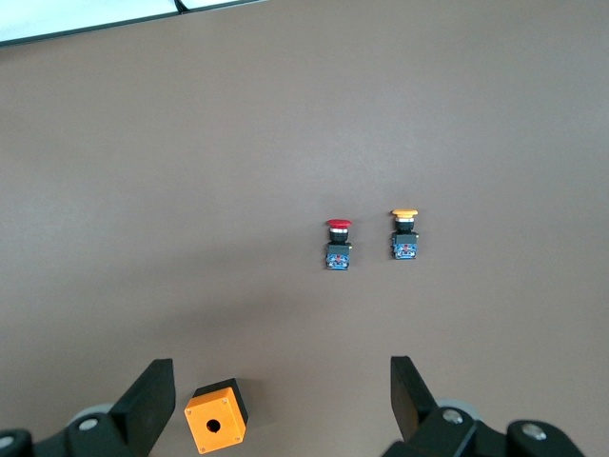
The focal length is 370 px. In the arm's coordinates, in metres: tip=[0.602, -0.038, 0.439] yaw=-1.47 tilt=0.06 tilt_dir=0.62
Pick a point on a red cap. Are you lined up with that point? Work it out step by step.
Red cap: pixel (343, 224)
Spot straight below the gripper: (305, 248)
Error right in the picture ≈ 0.060 m
Error up in the picture ≈ 0.041 m
Picture right, in the arm's axes = (cos(yaw), sin(yaw)) = (cos(-1.47), sin(-1.47)) = (0.101, -0.995)
Picture up, in the arm's axes = (-sin(yaw), cos(yaw)) = (0.995, 0.101)
Move = error right × picture right + error up × picture up = 0.060 × (0.101, -0.995) + 0.041 × (0.995, 0.101) = (0.047, -0.056) m
Goal = tip + move = (0.602, -0.038) + (0.047, -0.056) = (0.649, -0.094) m
Length of the move = √(0.047² + (-0.056)²) = 0.073 m
Lined up (within 0.02 m)? 0.073 ≥ 0.02, so no
